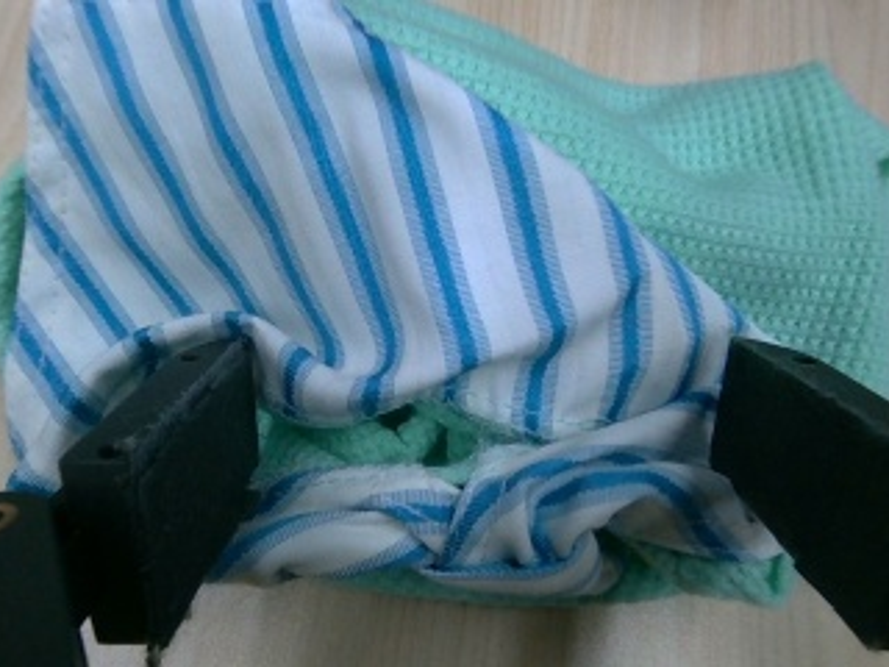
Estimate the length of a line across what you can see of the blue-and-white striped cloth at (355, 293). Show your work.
Physical size ≈ 11.3 cm
Edges: (20, 274), (741, 315)
Size in pixels = √((741 - 20)² + (315 - 274)²) = 722 px
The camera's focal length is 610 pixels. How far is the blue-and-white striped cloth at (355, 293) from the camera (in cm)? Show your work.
Distance from the camera = focal length × physical size / size in pixels = 610 × 11.3 / 722 = 9.5 cm
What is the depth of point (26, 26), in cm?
13.9
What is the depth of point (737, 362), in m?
0.085
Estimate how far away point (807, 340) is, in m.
0.103
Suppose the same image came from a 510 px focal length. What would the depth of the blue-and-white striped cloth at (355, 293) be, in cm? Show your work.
Distance from the camera = focal length × physical size / size in pixels = 510 × 11.3 / 722 = 8.0 cm
